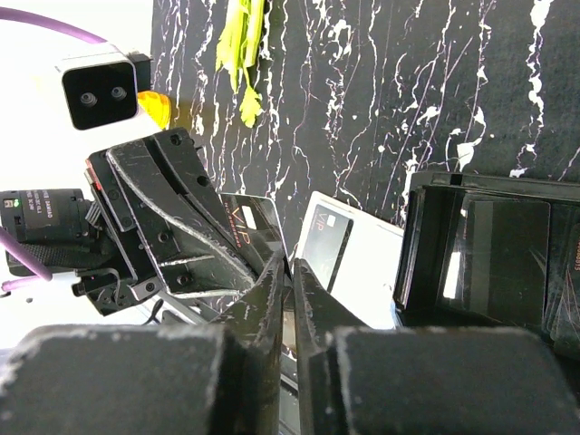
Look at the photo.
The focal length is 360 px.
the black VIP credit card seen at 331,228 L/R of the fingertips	Right
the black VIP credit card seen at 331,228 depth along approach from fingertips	6.2 inches
